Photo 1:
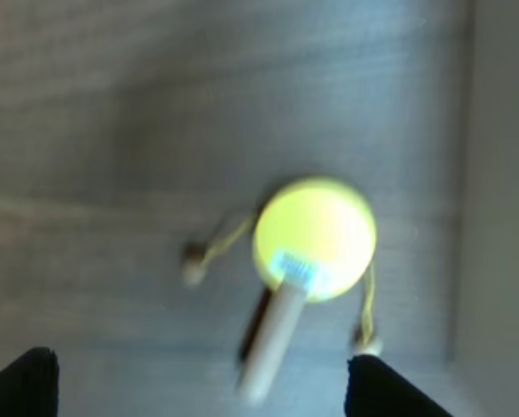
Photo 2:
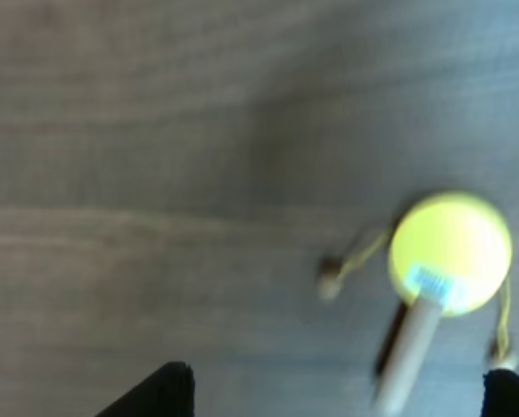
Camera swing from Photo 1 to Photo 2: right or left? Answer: left
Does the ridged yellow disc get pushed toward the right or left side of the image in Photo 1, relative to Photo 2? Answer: left
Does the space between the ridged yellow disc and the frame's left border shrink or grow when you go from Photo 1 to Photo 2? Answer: grow
